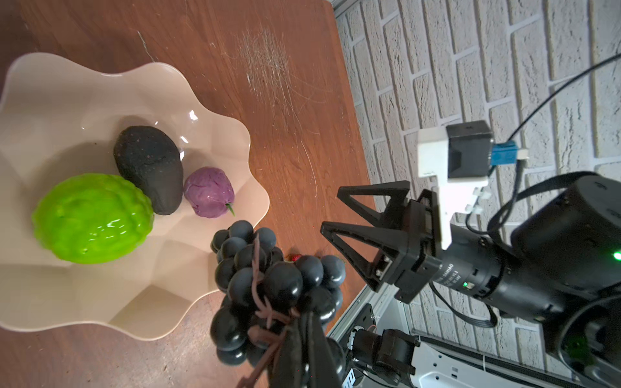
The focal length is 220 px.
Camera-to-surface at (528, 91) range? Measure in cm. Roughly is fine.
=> 45 cm
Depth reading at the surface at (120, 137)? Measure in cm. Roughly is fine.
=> 21 cm
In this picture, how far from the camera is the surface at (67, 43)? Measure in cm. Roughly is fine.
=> 22 cm
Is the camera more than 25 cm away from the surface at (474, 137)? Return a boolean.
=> False
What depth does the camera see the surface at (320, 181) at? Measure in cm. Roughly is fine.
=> 50 cm
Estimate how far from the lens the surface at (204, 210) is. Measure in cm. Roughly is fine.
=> 26 cm
